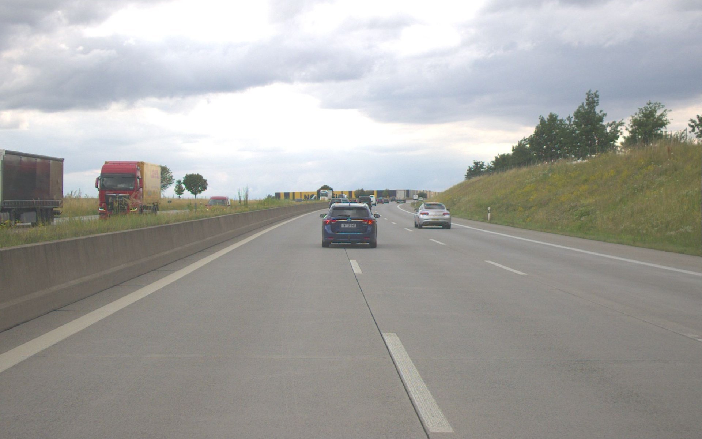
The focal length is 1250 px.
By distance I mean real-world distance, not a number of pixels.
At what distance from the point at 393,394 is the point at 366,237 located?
1111 inches

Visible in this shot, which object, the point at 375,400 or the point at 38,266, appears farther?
the point at 38,266

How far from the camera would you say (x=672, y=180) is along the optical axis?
229 feet

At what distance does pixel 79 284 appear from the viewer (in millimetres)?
18212

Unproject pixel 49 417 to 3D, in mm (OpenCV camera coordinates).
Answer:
(-2112, 1416, 8838)

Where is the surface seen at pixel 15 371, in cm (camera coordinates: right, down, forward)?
(-294, 137, 1106)

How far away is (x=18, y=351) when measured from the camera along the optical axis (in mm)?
12414

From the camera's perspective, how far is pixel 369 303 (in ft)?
60.9

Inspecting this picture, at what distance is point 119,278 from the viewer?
21.4 meters

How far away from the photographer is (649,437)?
823cm

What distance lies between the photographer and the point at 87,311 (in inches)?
660

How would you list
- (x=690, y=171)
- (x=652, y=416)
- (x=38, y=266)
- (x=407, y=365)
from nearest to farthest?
(x=652, y=416) < (x=407, y=365) < (x=38, y=266) < (x=690, y=171)

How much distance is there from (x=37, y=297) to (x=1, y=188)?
155 ft

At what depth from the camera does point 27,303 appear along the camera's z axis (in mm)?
15032

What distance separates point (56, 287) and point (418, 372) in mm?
7307

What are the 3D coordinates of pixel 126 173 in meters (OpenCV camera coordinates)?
(-14.16, -2.66, 79.84)

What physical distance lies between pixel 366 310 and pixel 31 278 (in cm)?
458

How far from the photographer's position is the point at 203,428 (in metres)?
8.32

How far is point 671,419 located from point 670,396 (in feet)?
3.44

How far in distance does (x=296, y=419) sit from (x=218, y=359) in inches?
134

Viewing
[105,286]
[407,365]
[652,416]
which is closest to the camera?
[652,416]

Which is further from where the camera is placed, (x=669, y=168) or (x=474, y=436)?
(x=669, y=168)

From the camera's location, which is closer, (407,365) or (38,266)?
(407,365)
